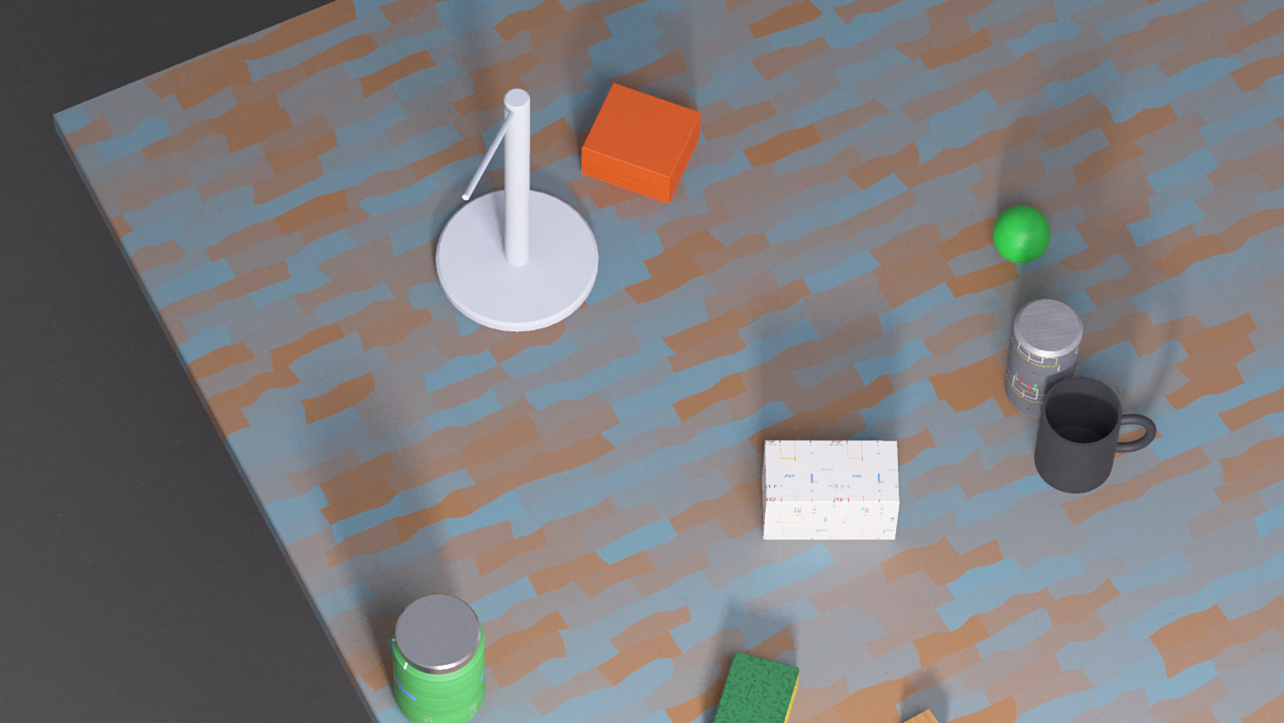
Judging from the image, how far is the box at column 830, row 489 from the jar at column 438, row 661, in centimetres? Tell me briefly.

Approximately 43 cm.

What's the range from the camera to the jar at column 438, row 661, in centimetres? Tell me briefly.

497 cm or so.

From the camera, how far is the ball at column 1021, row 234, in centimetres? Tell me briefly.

530 cm from the camera.

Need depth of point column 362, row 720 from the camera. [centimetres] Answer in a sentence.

I'd say 609 cm.

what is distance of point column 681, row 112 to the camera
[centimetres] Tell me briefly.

Roughly 537 cm.

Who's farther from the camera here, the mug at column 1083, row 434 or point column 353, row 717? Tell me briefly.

Point column 353, row 717, I'd say.

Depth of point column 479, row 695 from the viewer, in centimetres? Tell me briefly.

506 cm from the camera.

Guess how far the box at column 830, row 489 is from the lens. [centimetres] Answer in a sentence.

That's 513 cm.

